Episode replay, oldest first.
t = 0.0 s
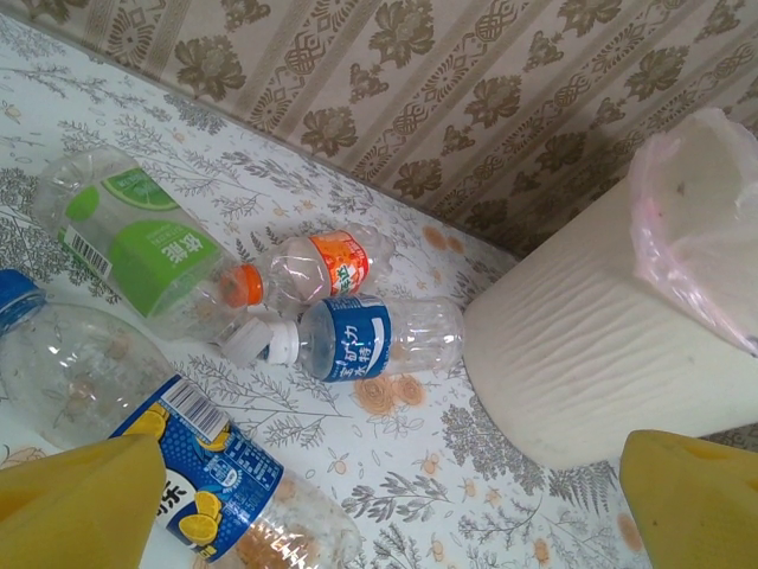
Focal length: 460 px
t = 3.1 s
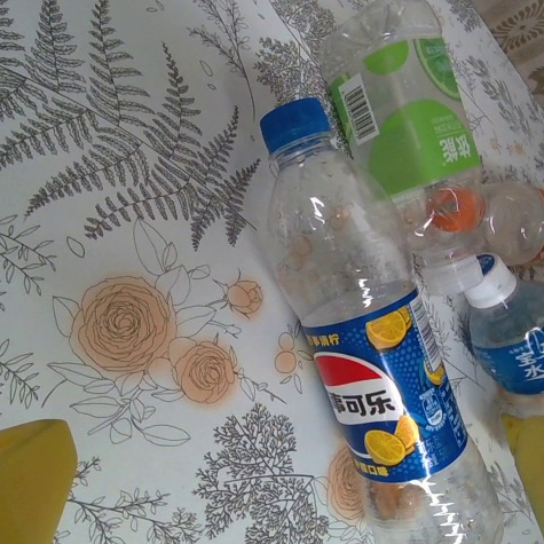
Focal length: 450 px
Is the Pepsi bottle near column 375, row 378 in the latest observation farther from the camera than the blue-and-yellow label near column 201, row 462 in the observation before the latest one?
No
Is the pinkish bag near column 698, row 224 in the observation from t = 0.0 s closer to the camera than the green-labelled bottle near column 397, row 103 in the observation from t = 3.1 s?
No
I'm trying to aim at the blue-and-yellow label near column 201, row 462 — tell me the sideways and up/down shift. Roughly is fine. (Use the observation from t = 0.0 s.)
Left: 9 cm and down: 10 cm
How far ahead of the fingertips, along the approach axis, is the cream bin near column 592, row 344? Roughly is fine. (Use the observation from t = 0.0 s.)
24 cm
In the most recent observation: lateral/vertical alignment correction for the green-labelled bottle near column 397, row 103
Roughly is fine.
Right: 5 cm and up: 5 cm
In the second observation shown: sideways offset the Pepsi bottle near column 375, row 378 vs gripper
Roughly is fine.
Right: 3 cm
